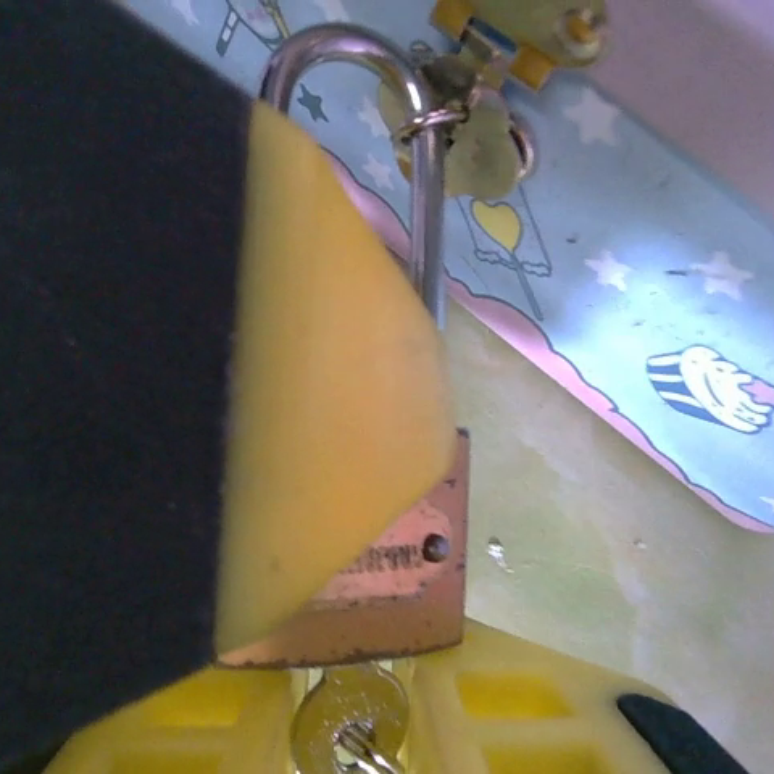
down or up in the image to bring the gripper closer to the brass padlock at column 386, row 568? Up.
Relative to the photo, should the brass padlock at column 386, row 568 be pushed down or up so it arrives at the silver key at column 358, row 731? Down.
